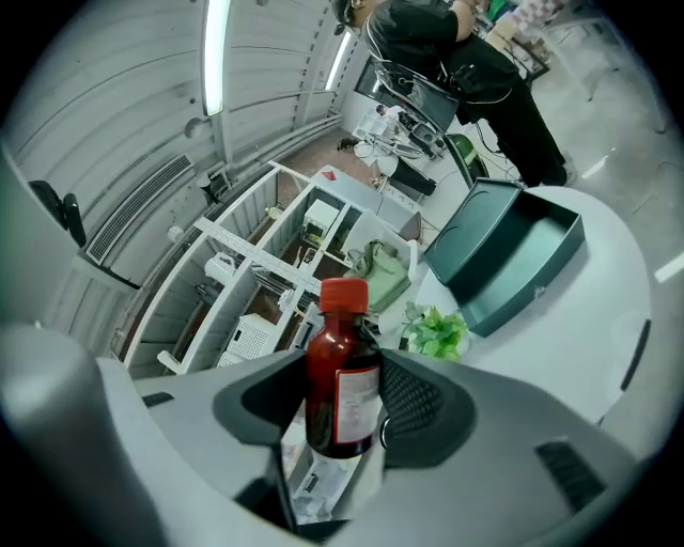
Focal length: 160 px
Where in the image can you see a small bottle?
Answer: <339, 358>
